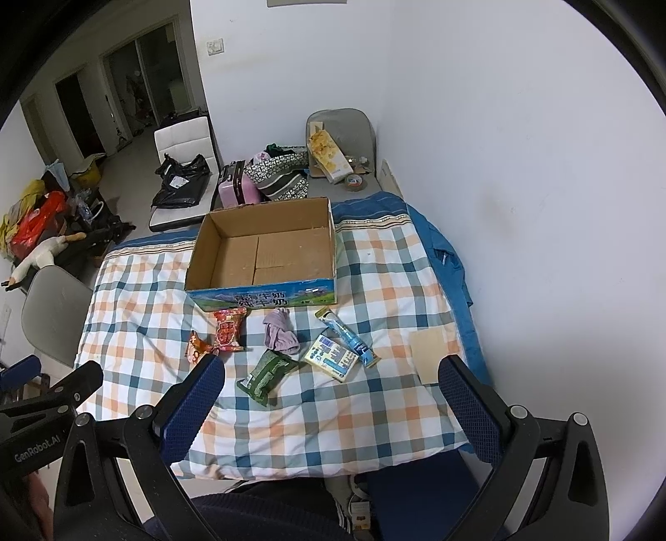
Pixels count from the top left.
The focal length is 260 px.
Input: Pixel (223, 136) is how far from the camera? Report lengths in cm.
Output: About 129.7 cm
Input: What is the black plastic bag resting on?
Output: A white chair.
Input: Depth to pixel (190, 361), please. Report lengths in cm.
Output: About 49.8 cm
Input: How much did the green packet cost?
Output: I can't tell its price from here.
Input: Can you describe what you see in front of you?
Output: I see a bed-like surface or table covered with a checked cloth, holding an open cardboard box and several small packets, with cluttered chairs and a white wall around it.
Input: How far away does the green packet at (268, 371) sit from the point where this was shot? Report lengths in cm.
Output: About 48.0 cm
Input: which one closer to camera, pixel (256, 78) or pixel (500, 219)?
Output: Pixel (500, 219)
